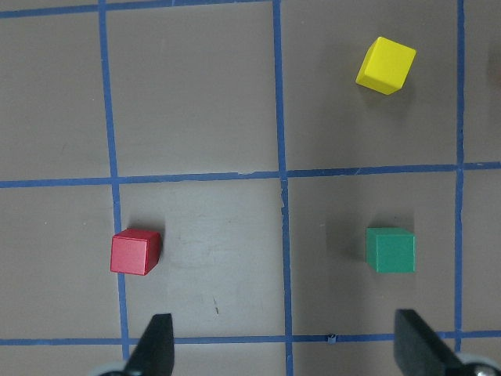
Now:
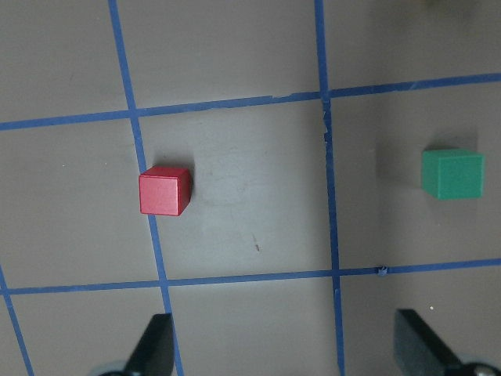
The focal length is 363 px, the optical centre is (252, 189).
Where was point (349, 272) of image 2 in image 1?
[301, 338]
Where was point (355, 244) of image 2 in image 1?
[307, 311]
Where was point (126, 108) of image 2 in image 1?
[109, 175]
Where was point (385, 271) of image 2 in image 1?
[334, 339]
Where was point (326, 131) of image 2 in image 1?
[283, 205]
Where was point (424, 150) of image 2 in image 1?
[367, 227]
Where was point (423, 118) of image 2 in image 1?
[366, 200]
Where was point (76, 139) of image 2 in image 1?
[60, 199]
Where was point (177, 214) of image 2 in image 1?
[143, 274]
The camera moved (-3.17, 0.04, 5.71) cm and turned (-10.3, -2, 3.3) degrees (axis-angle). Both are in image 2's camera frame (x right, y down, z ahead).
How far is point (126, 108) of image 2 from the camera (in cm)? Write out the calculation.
Same point in image 1: (109, 175)
Lens distortion: small
Corrected for the turn = (109, 175) rotated by (10.3, 2, -3.3) degrees = (118, 117)
Parallax in y = 117 − 108 = 9 px, too small to triangulate
Depth by eye ≈ 45.6 cm
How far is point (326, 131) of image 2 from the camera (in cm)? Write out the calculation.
Same point in image 1: (283, 205)
Lens distortion: small
Corrected for the turn = (283, 205) rotated by (10.3, 2, -3.3) degrees = (295, 137)
Parallax in x = 295 − 326 = -31 px
Pixels from centre = 295 − 252 = 43 px
Depth = (focal length × move right − pixels from centre × move ahead) / parallax = (363 × (-3.17) − 43 × 5.71) / (-31) = (-1150.71 − 245.53) / (-31) = -1396.24 / (-31) = 45.0 cm
